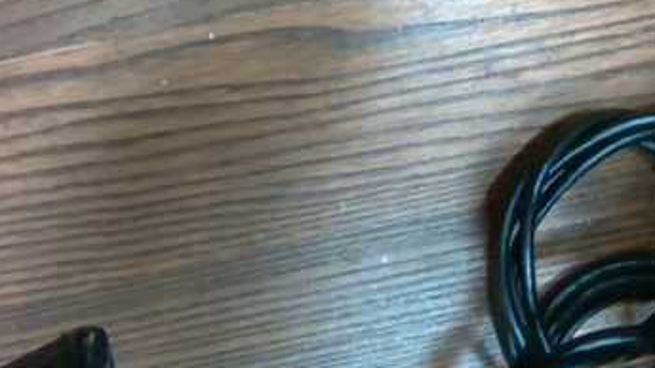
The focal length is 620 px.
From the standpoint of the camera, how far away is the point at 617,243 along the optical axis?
0.202 m

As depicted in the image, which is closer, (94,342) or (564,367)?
(94,342)

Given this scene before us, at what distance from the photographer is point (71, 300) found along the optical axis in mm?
211

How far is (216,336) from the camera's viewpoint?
0.703 ft

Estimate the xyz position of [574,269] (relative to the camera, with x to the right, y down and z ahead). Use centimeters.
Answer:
(8.5, 3.0, 20.5)

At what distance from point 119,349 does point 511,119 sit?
5.80 inches

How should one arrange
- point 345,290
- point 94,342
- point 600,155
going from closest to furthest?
point 94,342, point 600,155, point 345,290

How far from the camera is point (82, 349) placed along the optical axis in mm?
94

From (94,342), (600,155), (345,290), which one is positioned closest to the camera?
(94,342)

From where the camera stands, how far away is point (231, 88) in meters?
0.191

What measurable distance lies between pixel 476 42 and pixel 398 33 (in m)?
0.024

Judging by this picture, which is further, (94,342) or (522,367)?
(522,367)

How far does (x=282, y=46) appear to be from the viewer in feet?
0.612

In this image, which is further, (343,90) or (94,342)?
(343,90)

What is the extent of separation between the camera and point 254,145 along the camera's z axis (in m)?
0.195

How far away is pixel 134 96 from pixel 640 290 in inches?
6.93

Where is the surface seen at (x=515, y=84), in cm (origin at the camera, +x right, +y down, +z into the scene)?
(5.9, -3.1, 18.7)

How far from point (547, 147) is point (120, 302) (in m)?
0.145

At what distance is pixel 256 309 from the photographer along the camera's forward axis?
21.1cm

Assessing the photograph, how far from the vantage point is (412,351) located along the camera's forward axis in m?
0.215

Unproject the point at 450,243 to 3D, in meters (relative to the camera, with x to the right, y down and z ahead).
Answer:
(0.041, 0.019, 0.203)

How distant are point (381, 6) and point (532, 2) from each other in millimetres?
46
